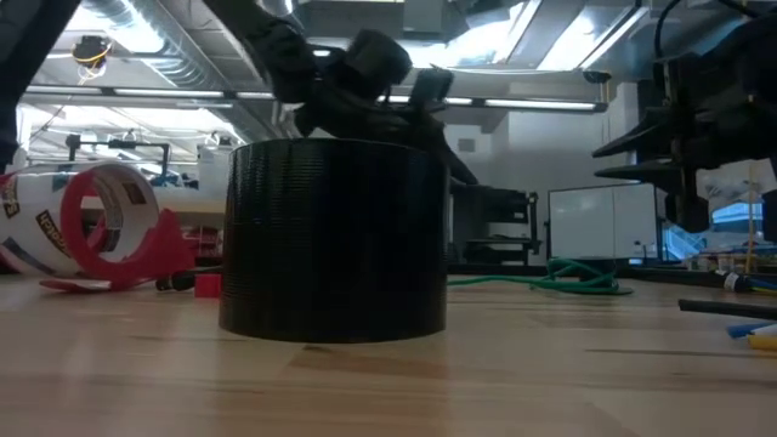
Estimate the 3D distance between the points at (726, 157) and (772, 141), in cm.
3.8
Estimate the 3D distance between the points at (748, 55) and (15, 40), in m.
0.720
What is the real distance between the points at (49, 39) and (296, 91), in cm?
25.7
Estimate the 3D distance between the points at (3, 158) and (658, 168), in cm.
67.6
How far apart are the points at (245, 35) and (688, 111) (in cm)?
46.1
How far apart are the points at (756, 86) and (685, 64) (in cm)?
10.9
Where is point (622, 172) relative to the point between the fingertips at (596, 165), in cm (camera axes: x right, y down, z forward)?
1.9, 1.0, -1.5
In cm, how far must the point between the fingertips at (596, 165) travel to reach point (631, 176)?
3.6
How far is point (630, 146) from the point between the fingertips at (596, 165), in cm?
3.8
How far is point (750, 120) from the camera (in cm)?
37.7
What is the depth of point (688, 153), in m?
0.404
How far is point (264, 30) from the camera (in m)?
0.432
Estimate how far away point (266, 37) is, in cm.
42.7
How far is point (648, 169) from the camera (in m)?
0.417
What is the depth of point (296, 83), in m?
0.435
